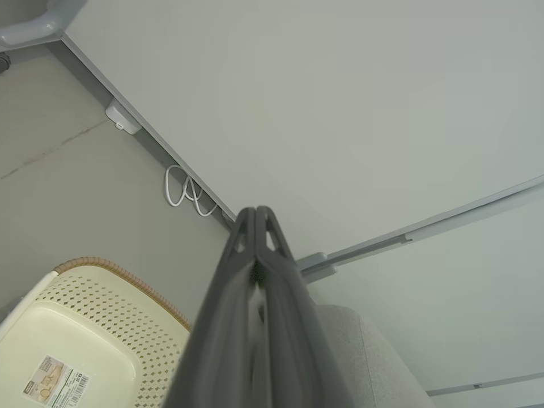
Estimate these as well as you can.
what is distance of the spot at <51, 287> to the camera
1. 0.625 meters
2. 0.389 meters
2
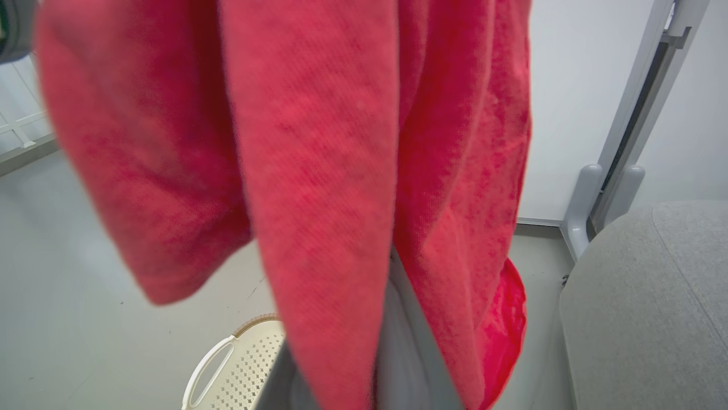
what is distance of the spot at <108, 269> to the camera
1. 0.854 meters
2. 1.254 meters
1
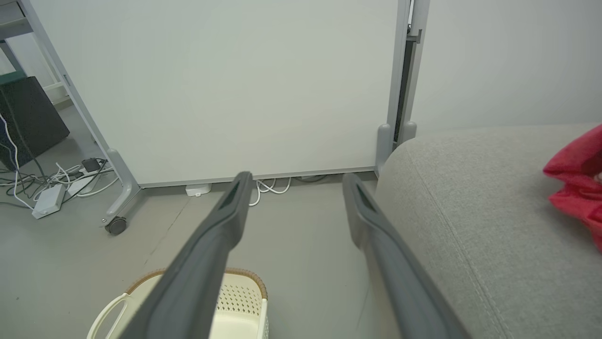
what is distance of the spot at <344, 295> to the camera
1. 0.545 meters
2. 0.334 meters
1
